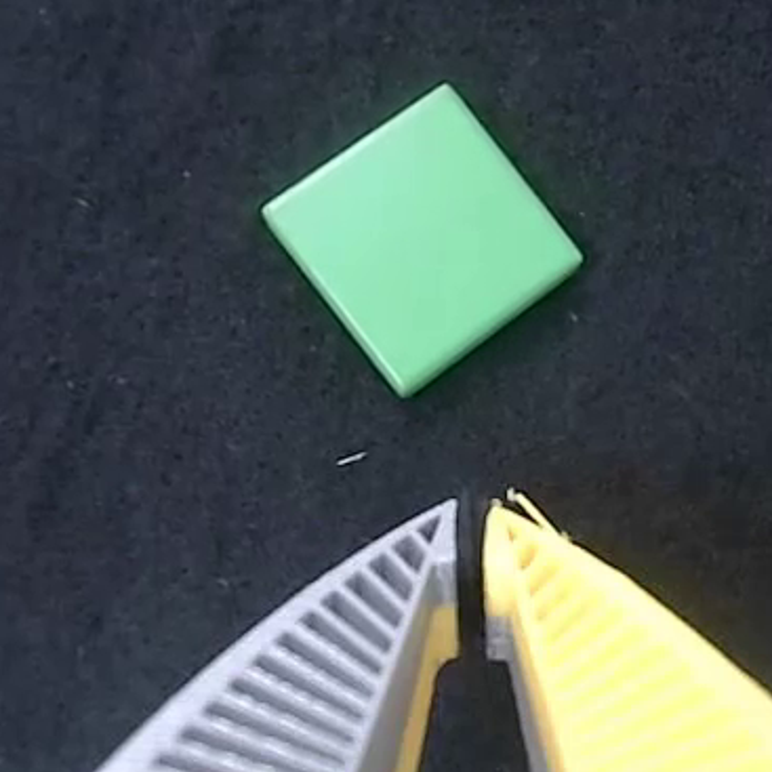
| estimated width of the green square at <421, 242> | 3.5 centimetres |
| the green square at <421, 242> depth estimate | 14.4 centimetres |
